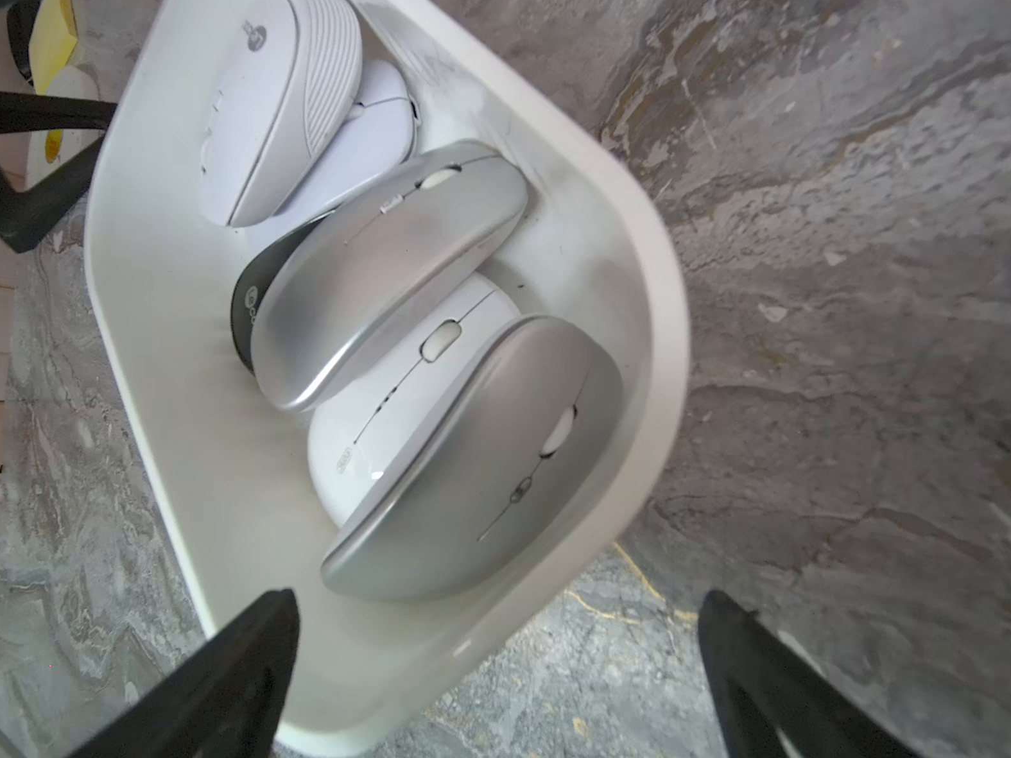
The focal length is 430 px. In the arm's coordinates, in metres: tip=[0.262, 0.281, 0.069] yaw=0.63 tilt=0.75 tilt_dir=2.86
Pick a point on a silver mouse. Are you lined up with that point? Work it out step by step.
Silver mouse: at (392, 269)
Where the gripper would land if lowered straight down: (585, 544)
Offset right in the image: about -0.038 m
Offset up in the image: about 0.080 m
Image right, in the arm's axes = (cos(yaw), sin(yaw)) = (cos(0.63), sin(0.63)) = (0.808, 0.589)
Image up, in the arm's axes = (-sin(yaw), cos(yaw)) = (-0.589, 0.808)
Move = offset right * image right + offset up * image up = -0.038 * (0.808, 0.589) + 0.080 * (-0.589, 0.808) = (-0.078, 0.042) m
Target = tip + move = (0.262, 0.281) + (-0.078, 0.042) = (0.184, 0.323) m
Distance to move = sqrt((-0.078)^2 + 0.042^2) = 0.089 m
Lined up (within 0.02 m)? 0.089 >= 0.02, so no
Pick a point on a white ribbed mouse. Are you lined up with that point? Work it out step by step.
White ribbed mouse: at (278, 101)
Where the gripper would land if lowered straight down: (585, 544)
Offset right in the image: about -0.089 m
Offset up in the image: about 0.143 m
Image right, in the arm's axes = (cos(yaw), sin(yaw)) = (cos(0.63), sin(0.63)) = (0.808, 0.589)
Image up, in the arm's axes = (-sin(yaw), cos(yaw)) = (-0.589, 0.808)
Move = offset right * image right + offset up * image up = -0.089 * (0.808, 0.589) + 0.143 * (-0.589, 0.808) = (-0.156, 0.063) m
Target = tip + move = (0.262, 0.281) + (-0.156, 0.063) = (0.106, 0.344) m
Distance to move = sqrt((-0.156)^2 + 0.063^2) = 0.168 m
Lined up (within 0.02 m)? 0.168 >= 0.02, so no
